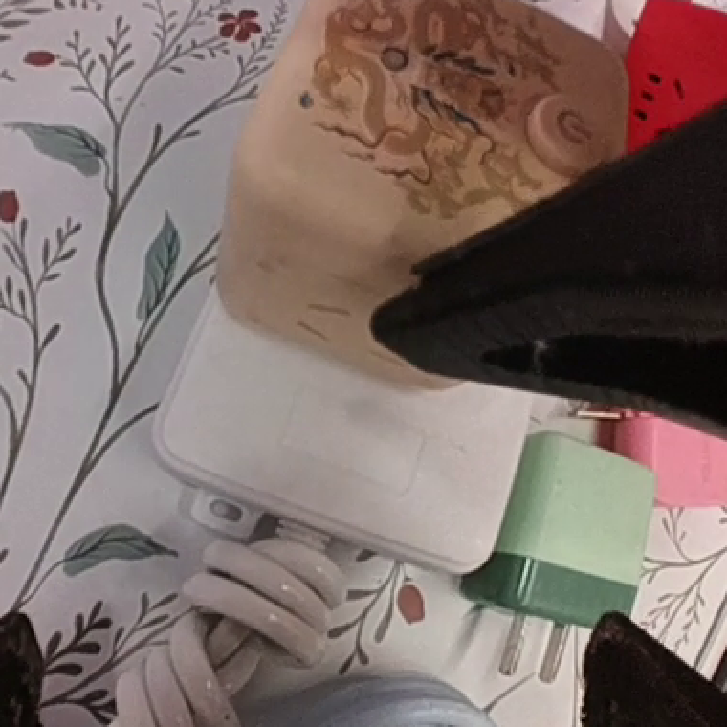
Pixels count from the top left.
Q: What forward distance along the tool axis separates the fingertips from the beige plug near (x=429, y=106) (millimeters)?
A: 28 millimeters along the approach axis.
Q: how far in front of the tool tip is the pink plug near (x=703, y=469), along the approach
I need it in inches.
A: That'd be 2.8 inches.
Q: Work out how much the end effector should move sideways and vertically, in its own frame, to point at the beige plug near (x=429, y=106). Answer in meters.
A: The in-plane displacement from the gripper axis to the beige plug near (x=429, y=106) amounts to 0.016 meters to the right and 0.078 meters up.
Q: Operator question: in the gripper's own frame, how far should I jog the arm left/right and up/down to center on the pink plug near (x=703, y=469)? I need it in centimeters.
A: To line the gripper up with the pink plug near (x=703, y=469) in its own frame, it should move 11.5 centimeters to the right and 2.2 centimeters down.
